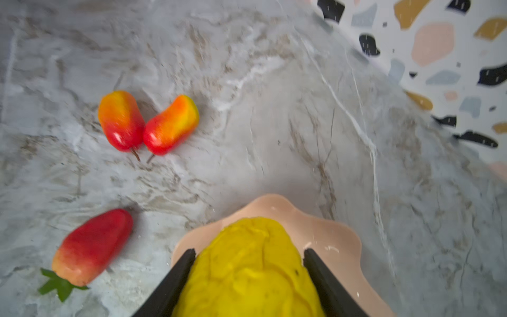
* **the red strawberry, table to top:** 49mm
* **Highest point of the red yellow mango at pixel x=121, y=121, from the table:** 41mm
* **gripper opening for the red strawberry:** 50mm
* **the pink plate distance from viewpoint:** 203mm
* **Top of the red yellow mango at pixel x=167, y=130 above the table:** 42mm
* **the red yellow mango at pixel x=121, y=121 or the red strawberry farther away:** the red yellow mango
